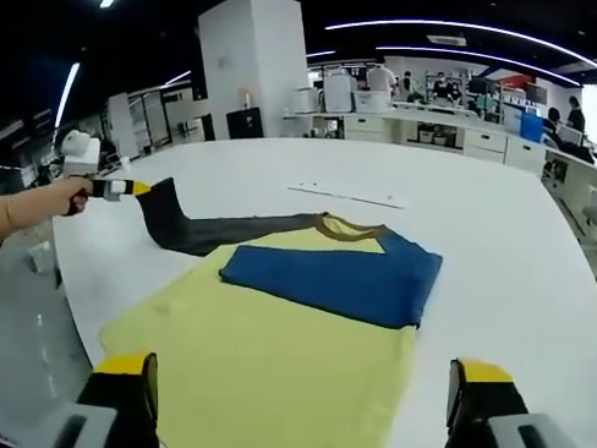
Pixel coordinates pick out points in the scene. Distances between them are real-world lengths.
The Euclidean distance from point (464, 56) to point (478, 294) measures 666.8 centimeters.
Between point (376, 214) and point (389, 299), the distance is 23.5 centimeters.
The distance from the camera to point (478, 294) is 27.9 centimeters.
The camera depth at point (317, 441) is 15.9 centimeters.
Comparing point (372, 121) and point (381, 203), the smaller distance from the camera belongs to point (381, 203).
